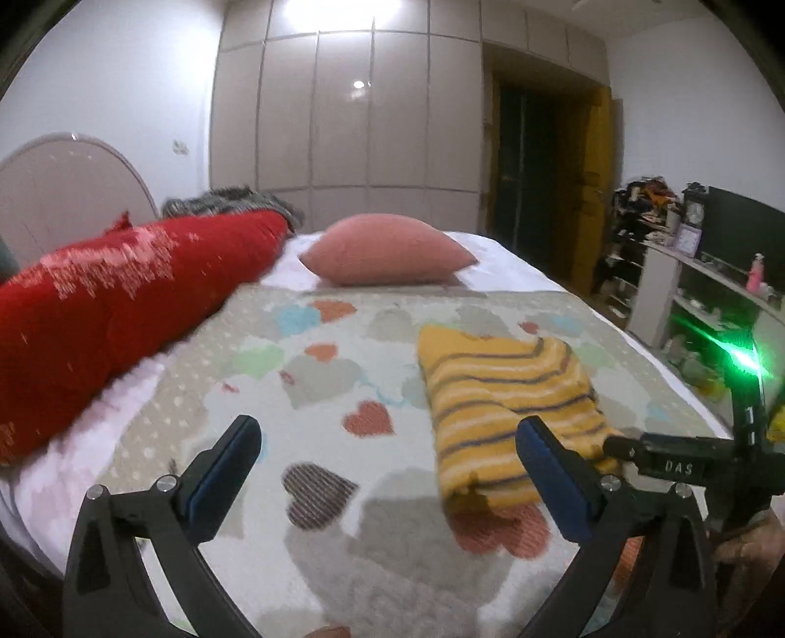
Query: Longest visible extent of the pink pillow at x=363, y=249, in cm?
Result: around 35.8 cm
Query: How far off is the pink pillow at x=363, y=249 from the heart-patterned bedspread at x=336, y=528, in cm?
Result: About 55.2 cm.
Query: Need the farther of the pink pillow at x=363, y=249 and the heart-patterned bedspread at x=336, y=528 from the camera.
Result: The pink pillow.
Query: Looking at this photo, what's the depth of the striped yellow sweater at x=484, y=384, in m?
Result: That's 0.319 m.
